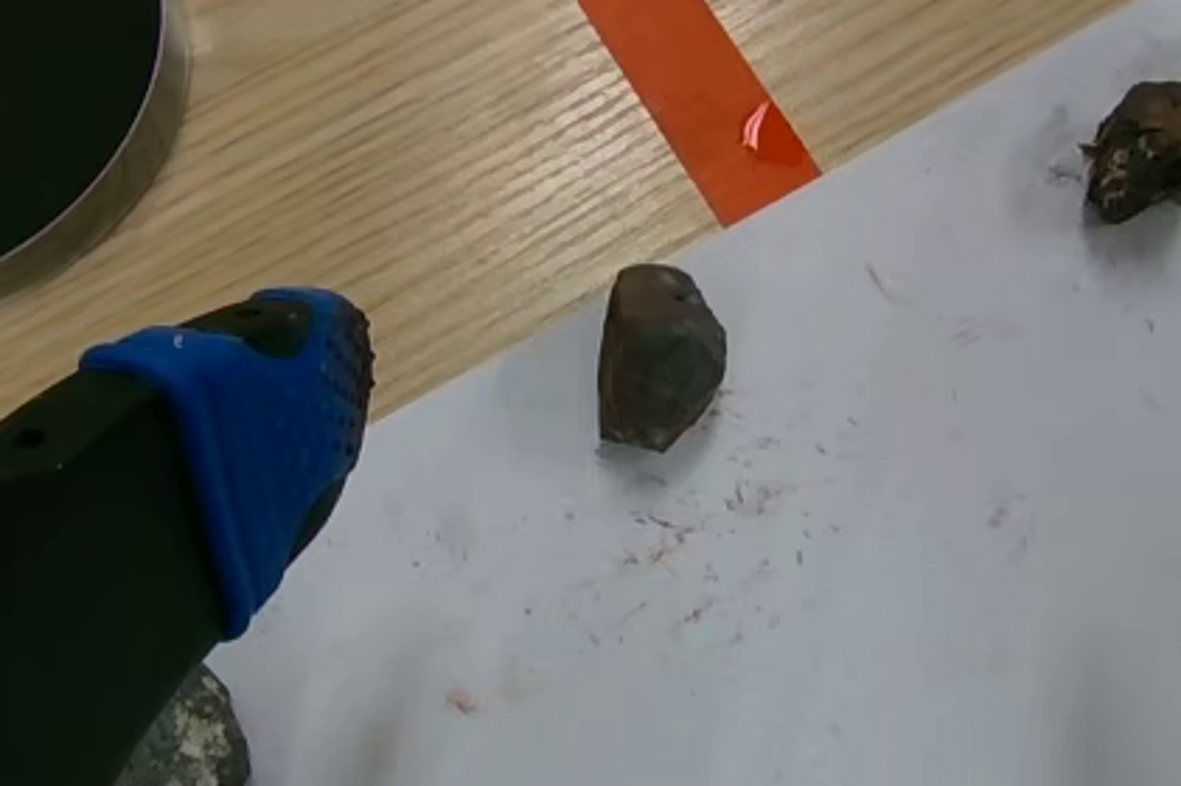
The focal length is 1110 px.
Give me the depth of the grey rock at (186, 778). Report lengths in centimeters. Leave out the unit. 14
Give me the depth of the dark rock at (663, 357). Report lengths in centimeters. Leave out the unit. 16
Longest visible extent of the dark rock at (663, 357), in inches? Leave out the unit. 1
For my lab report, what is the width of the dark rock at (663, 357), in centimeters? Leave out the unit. 2
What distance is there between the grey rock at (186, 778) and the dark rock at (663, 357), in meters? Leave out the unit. 0.08
